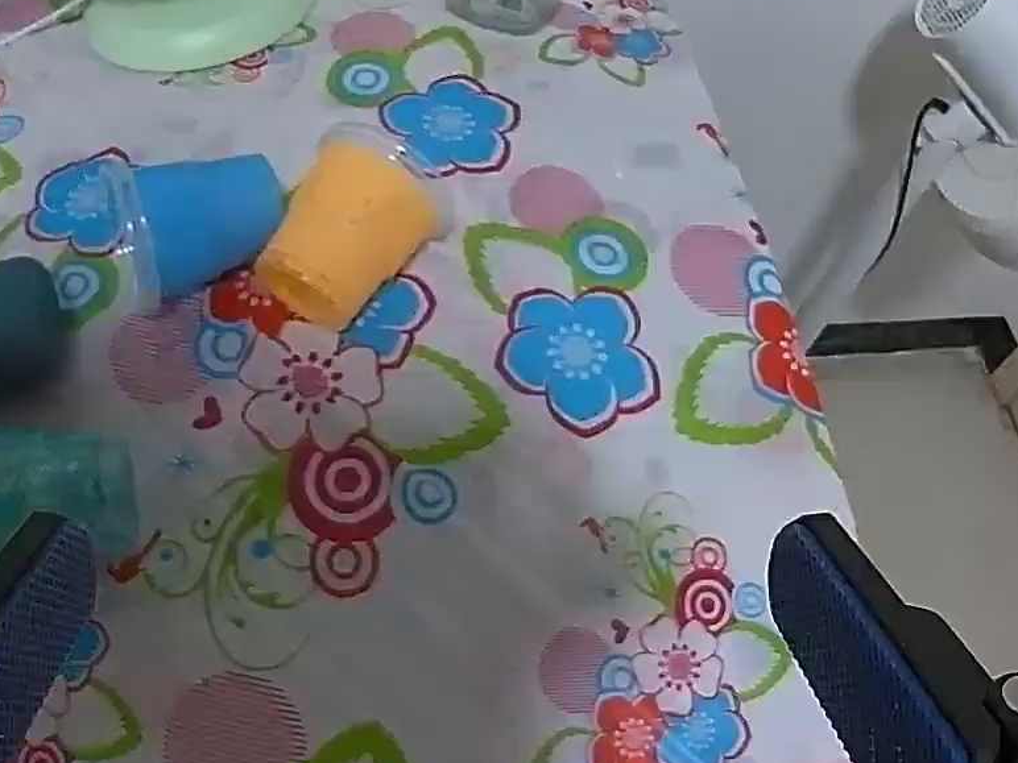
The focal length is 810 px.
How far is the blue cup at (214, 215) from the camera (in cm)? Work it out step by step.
Physical span ≈ 5.5 cm
Edges: (201, 160), (228, 270)
Span in the image = √((228 − 201)² + (270 − 160)²) = 113 px
Depth = focal length × physical span / span in the image = 810 × 5.5 / 113 = 39.4 cm
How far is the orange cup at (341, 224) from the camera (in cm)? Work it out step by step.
Physical span ≈ 6.4 cm
Edges: (301, 182), (391, 276)
Span in the image = √((391 − 301)² + (276 − 182)²) = 130 px
Depth = focal length × physical span / span in the image = 810 × 6.4 / 130 = 39.9 cm
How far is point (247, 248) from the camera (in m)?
0.392
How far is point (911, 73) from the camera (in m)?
0.760
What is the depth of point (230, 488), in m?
0.348
